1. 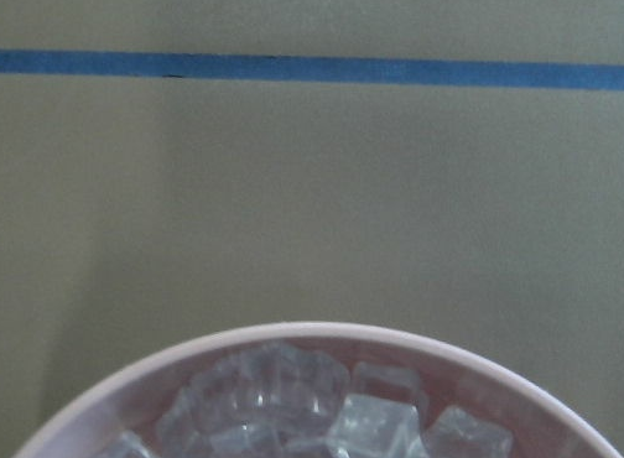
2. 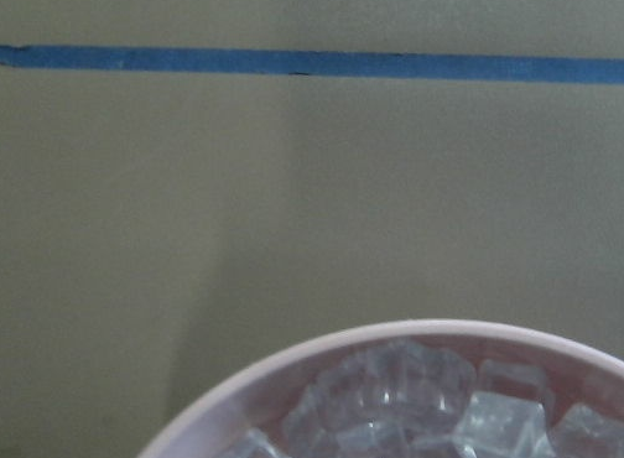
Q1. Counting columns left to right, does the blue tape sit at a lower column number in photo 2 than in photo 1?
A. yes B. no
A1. B.

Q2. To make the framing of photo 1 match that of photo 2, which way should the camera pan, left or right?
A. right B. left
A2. B.

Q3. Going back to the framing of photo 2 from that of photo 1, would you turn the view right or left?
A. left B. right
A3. A.

